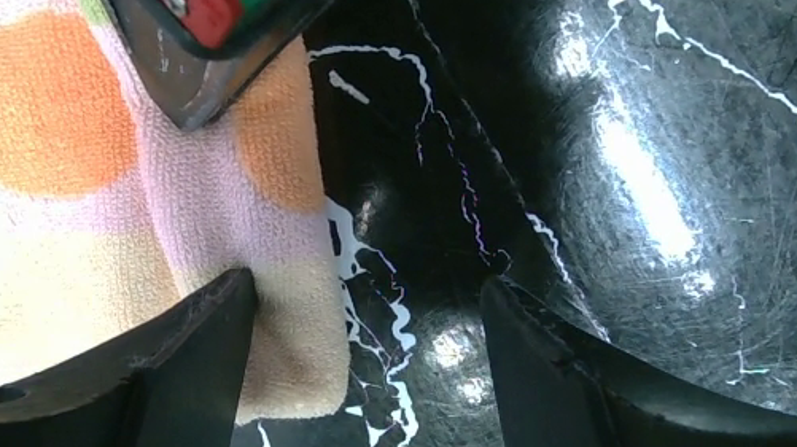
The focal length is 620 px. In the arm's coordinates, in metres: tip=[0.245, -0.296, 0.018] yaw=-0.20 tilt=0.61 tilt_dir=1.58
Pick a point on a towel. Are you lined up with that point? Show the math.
Towel: at (42, 213)
Going straight down, the gripper lands at: (371, 279)
Offset right in the image ≈ -0.077 m
Offset up in the image ≈ 0.018 m
Image right, in the arm's axes = (cos(yaw), sin(yaw)) = (cos(-0.20), sin(-0.20)) = (0.980, -0.199)
Image up, in the arm's axes = (-sin(yaw), cos(yaw)) = (0.199, 0.980)
Move = offset right × image right + offset up × image up = -0.077 × (0.980, -0.199) + 0.018 × (0.199, 0.980) = (-0.072, 0.033) m
New position = tip + move = (0.245, -0.296) + (-0.072, 0.033) = (0.173, -0.263) m
Length of the move = √((-0.072)² + 0.033²) = 0.079 m
Lined up (within 0.02 m)? 0.079 ≥ 0.02, so no
